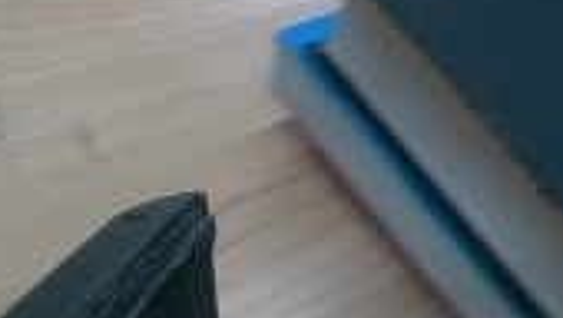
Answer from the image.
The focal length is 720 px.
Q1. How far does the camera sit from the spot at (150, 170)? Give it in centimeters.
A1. 21.6

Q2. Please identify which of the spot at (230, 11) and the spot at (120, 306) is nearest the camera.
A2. spot at (120, 306)

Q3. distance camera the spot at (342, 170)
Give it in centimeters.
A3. 20.0

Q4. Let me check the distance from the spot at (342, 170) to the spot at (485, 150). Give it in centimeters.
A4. 5.6

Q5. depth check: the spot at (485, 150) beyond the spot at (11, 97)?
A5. No

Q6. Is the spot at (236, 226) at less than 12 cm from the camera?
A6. No

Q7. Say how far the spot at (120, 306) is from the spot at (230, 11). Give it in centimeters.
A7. 19.6

